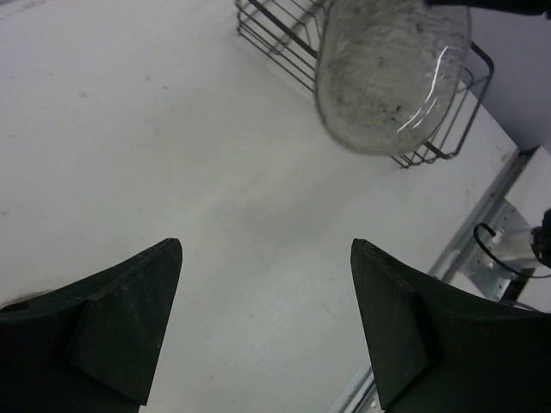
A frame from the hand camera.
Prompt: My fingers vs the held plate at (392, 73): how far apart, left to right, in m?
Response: I need to move sideways to line up with the held plate at (392, 73), and the move is 0.102 m right.

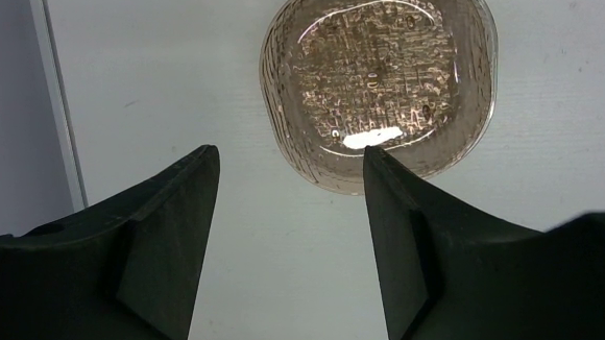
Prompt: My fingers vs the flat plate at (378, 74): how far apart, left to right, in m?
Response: I need to move sideways to line up with the flat plate at (378, 74), and the move is 0.056 m right.

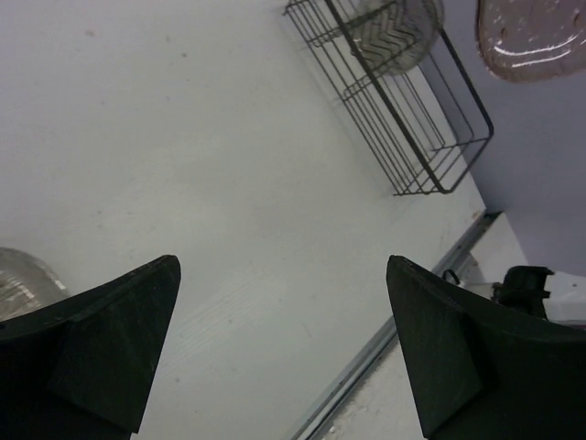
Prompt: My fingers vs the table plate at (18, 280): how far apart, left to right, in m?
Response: I need to move sideways to line up with the table plate at (18, 280), and the move is 0.248 m left.

